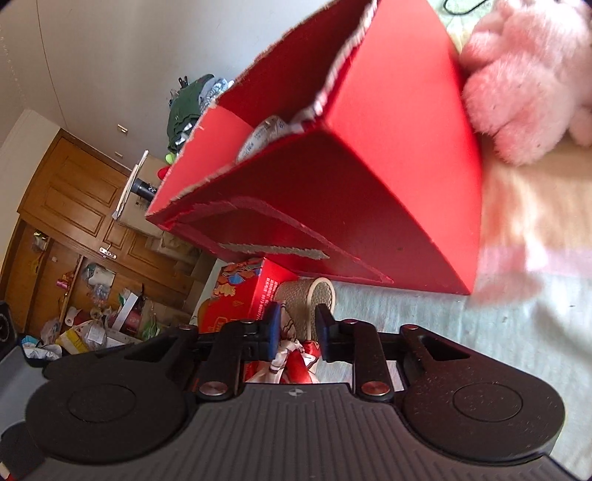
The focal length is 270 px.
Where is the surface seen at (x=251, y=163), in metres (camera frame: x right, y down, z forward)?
(-0.014, -0.024, 0.083)

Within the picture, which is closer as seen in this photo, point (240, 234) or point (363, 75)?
point (363, 75)

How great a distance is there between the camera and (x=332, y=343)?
92 millimetres

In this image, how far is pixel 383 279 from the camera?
0.155 metres

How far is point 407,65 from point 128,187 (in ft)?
4.490

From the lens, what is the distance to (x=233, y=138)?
0.349 m

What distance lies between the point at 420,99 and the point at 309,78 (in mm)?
202

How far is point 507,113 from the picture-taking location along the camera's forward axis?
0.111 metres

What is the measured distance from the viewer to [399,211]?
79mm

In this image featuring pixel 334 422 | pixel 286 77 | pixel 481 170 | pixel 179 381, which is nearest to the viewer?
pixel 334 422

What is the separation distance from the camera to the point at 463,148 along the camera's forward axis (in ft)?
0.392

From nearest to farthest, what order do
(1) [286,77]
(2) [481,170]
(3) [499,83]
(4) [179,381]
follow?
(4) [179,381]
(3) [499,83]
(2) [481,170]
(1) [286,77]

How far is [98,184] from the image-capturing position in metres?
2.041

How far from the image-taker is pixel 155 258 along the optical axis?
2363mm

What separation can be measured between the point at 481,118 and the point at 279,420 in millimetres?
176

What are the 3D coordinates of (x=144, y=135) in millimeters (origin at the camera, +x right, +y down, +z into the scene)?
(-955, -651, 1451)

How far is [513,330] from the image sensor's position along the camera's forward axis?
99 millimetres

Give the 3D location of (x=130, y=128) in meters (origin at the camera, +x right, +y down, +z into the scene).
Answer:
(-1.050, -0.704, 1.405)

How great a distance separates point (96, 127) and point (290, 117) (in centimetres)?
201.5

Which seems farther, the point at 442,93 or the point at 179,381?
the point at 442,93

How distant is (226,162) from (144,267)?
2402mm

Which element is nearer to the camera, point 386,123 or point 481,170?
point 386,123

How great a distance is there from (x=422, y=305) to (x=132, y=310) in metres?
2.405
